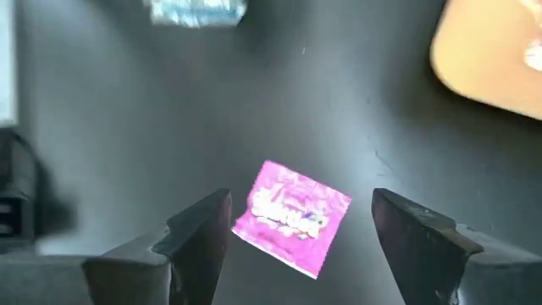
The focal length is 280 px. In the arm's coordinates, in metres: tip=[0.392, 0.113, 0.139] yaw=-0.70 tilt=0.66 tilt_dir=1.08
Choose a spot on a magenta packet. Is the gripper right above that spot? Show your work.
Magenta packet: pixel (291, 215)
Spot straight below the gripper: (313, 219)
Gap right in the image ≈ -0.018 m
Gap up in the image ≈ 0.003 m
Image right, in the arm's axes = (cos(yaw), sin(yaw)) = (cos(-0.70), sin(-0.70)) = (0.765, -0.644)
Image up, in the arm's axes = (-sin(yaw), cos(yaw)) = (0.644, 0.765)
Move = gap right × image right + gap up × image up = -0.018 × (0.765, -0.644) + 0.003 × (0.644, 0.765) = (-0.012, 0.014) m
Goal = tip + move = (0.392, 0.113) + (-0.012, 0.014) = (0.380, 0.127) m
Length of the move = √((-0.012)² + 0.014²) = 0.018 m
Lined up (within 0.02 m)? 0.018 < 0.02, so yes
